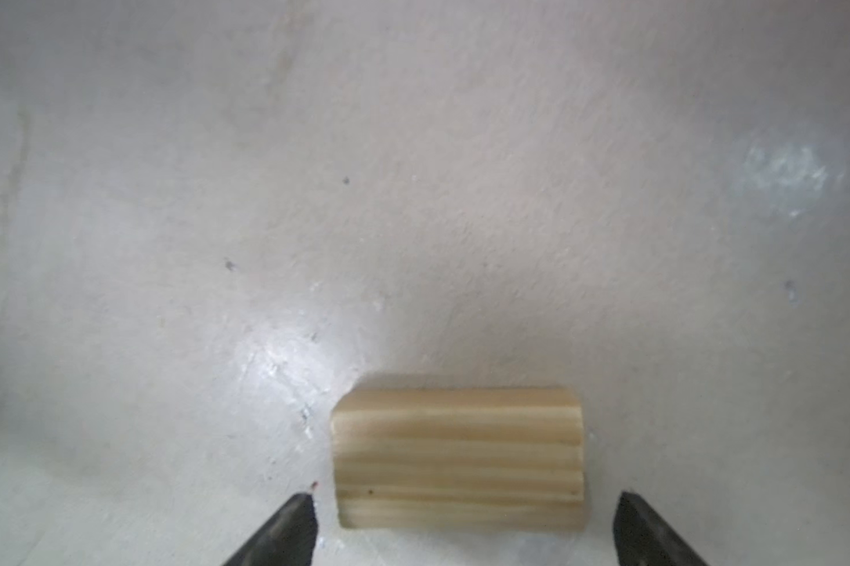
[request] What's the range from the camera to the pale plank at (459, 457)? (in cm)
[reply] 9.3 cm
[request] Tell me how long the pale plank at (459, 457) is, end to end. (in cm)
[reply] 6.0 cm
